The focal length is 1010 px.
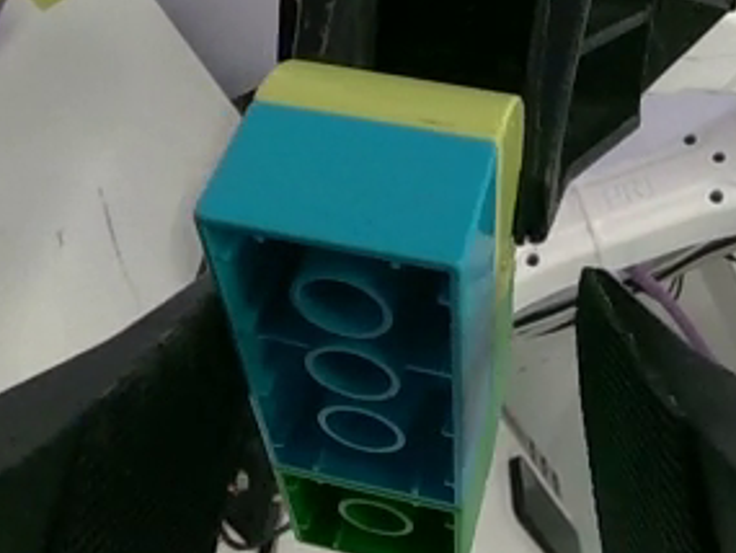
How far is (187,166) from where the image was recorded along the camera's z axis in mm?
668

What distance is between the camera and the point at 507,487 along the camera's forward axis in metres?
0.981

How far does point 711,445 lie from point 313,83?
0.198 feet

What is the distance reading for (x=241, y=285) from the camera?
0.397 ft

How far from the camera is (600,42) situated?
19.5cm

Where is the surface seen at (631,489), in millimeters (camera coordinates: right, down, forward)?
(28, 22, 107)

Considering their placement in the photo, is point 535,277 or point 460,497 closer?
point 460,497

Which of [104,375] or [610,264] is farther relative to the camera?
[610,264]

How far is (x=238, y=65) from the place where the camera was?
0.796 meters

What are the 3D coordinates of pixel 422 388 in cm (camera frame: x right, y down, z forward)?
(0.7, 1.5, 13.7)

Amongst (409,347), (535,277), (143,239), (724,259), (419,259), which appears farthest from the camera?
(724,259)

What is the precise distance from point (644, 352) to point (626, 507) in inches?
0.67

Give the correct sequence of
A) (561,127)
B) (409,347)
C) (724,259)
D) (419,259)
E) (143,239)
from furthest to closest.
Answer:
(724,259), (143,239), (561,127), (409,347), (419,259)

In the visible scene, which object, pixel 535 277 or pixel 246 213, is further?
pixel 535 277

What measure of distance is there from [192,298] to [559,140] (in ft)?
0.192

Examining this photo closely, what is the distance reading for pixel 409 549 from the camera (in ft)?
0.586

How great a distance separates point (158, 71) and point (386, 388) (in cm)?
59.4

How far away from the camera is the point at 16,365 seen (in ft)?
1.501

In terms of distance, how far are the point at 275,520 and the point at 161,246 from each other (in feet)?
0.555

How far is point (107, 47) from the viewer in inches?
25.11

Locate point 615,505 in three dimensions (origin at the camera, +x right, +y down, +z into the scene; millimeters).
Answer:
(28, 26, 117)

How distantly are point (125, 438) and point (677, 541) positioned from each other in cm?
5.2

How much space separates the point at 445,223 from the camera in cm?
10.5
